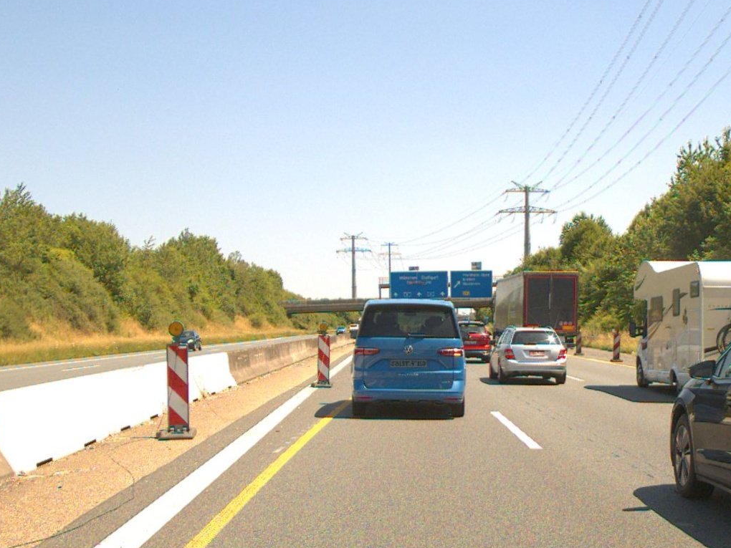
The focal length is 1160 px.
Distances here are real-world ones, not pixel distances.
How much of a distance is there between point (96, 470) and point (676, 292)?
16.2 m

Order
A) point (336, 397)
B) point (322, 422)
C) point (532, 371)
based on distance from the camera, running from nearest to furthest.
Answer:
point (322, 422), point (336, 397), point (532, 371)

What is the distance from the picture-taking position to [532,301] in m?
53.1

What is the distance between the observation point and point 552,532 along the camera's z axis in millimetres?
8349

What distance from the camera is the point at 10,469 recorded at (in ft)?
37.6

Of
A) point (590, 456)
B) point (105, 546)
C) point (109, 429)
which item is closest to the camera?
point (105, 546)

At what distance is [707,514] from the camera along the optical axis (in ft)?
30.1

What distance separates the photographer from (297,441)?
1474cm

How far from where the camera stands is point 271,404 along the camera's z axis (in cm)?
2125

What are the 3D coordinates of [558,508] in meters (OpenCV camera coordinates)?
(1.61, 1.86, 9.51)

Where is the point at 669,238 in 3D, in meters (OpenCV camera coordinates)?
(20.59, -2.27, 77.56)

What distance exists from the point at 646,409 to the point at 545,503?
11.4 metres

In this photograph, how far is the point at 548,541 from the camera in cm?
807

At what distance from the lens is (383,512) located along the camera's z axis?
30.6 ft

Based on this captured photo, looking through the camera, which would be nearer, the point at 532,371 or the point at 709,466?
the point at 709,466

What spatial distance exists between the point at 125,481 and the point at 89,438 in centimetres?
381

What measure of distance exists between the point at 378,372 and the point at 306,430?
2289mm

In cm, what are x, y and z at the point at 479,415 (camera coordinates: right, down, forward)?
(191, 225, 1919)

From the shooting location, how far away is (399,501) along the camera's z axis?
9852 mm

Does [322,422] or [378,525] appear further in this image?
[322,422]

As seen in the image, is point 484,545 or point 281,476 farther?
point 281,476

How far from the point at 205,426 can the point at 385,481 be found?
6208 mm

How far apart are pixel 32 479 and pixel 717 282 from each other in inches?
593
